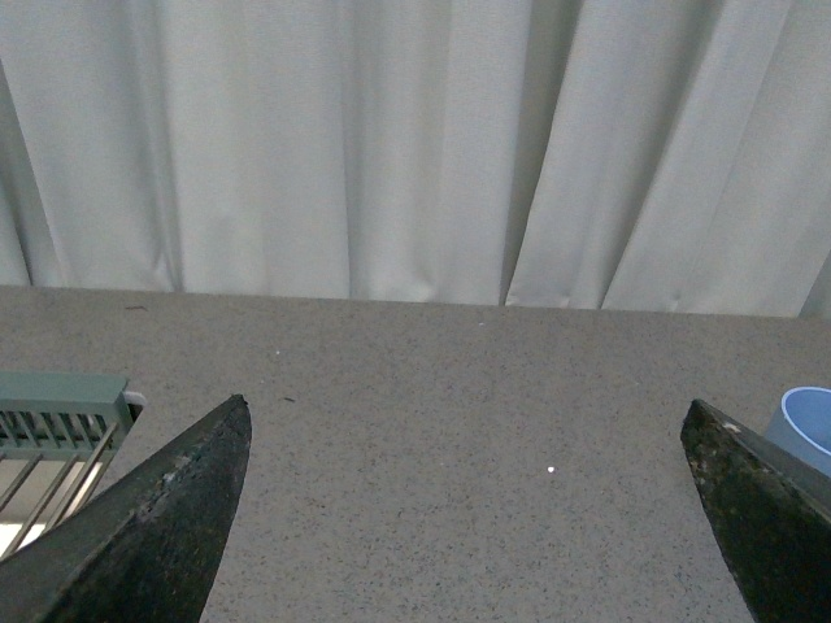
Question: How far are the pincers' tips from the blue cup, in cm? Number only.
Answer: 42.0

